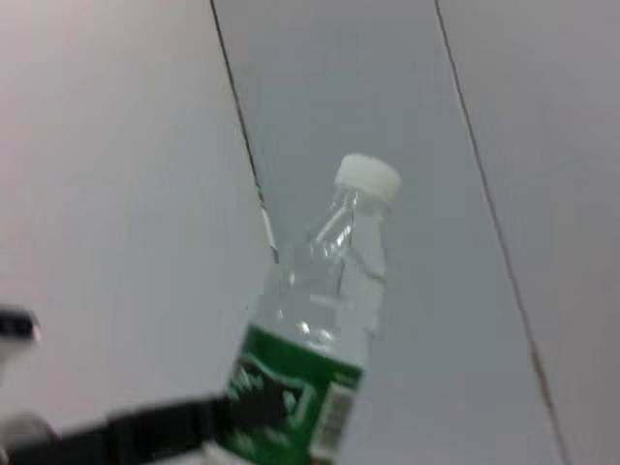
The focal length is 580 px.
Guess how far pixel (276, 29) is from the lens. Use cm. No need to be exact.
70

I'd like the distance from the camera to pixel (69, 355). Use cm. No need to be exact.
68

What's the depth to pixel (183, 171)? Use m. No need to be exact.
0.78

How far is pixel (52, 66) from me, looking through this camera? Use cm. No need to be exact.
72

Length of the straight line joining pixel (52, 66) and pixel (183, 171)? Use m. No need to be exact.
0.20

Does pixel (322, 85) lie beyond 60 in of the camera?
No

